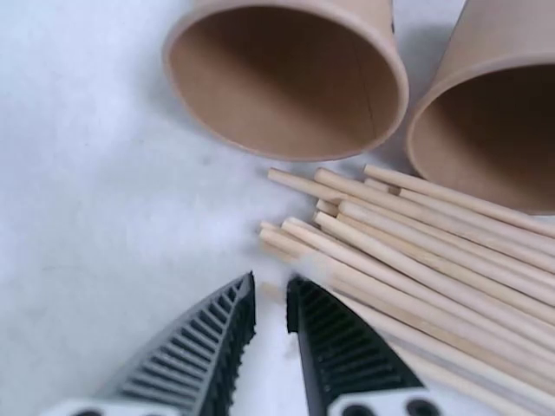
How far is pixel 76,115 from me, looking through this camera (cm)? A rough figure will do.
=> about 16 centimeters
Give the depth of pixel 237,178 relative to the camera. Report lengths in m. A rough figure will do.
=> about 0.15 meters
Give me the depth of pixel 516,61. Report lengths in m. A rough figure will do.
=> about 0.10 meters
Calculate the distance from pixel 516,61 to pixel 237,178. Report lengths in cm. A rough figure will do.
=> about 10 centimeters
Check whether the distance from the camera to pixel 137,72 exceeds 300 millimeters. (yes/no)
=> no
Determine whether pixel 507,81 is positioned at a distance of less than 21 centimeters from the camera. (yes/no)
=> yes
